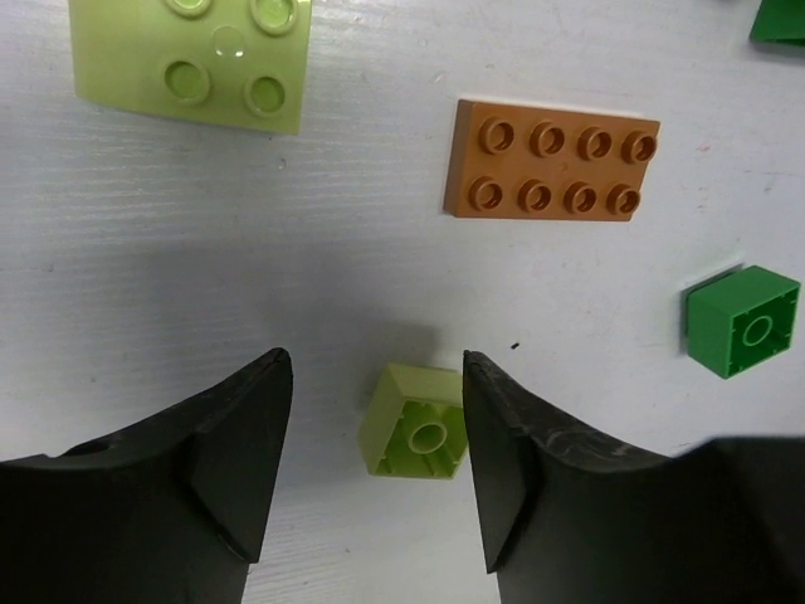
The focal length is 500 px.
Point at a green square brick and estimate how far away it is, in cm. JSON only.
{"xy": [742, 315], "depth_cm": 18.5}
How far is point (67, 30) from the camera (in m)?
0.105
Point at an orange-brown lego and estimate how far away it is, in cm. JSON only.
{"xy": [526, 162], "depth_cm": 14.0}
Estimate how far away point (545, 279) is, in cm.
17.3
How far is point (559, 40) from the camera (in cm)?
13.7
